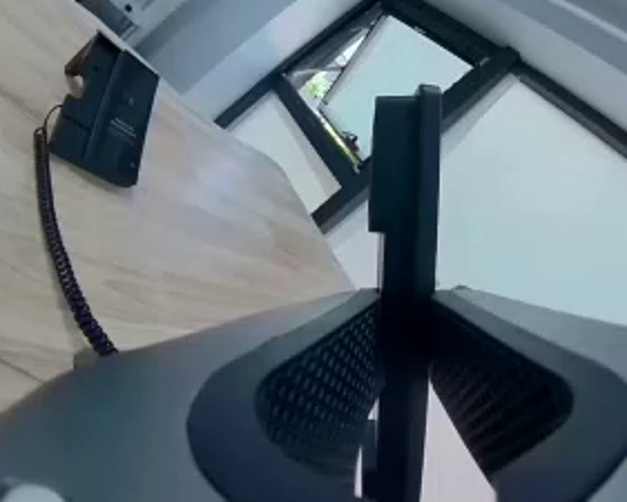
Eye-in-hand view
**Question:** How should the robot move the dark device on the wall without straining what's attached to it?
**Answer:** Grip it by its body and move it slowly, leaving slack so the attached cable isn't pulled tight.

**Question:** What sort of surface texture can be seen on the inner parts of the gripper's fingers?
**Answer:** They have dark pads covered in a grid of small raised bumps or holes.

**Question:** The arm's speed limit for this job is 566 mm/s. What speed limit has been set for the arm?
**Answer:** The arm's speed limit is 566 mm/s.

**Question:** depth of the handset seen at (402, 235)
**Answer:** 10.8 centimeters

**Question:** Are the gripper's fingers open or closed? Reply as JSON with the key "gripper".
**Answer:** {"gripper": "closed"}

